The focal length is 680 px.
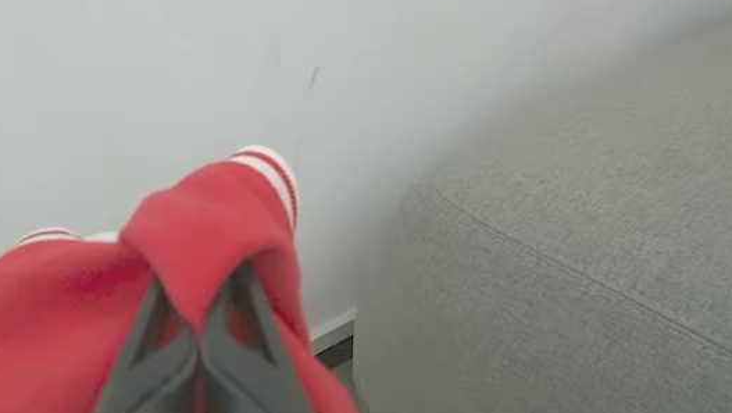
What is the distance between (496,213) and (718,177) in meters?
0.151

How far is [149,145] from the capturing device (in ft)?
1.579

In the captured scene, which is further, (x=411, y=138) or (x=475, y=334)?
(x=411, y=138)

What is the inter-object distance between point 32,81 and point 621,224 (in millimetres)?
384

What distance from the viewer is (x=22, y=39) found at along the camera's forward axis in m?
0.382

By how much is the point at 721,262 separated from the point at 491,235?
12.7cm

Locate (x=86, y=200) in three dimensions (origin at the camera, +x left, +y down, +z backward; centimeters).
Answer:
(19.9, -0.5, -45.7)

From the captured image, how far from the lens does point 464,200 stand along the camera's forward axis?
50.7 centimetres

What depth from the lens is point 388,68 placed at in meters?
0.641

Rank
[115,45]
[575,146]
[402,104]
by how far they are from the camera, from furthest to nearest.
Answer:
[402,104], [575,146], [115,45]

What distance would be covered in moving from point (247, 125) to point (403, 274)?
17.1 cm

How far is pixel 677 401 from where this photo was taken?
39.9 centimetres

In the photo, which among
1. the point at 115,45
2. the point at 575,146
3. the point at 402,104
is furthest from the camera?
the point at 402,104

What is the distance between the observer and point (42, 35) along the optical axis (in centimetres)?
39.1

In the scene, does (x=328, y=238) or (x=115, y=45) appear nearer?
(x=115, y=45)

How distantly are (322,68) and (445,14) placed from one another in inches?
5.89

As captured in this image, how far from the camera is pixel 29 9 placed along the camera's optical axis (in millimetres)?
378

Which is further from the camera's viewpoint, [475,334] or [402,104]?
[402,104]

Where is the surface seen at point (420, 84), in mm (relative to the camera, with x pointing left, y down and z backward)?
(-50, -117, -682)

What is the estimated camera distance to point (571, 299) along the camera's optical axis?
44.0cm

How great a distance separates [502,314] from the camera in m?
0.458

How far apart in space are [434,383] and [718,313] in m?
0.175

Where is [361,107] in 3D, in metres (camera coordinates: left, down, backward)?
(0.004, -0.090, -0.633)
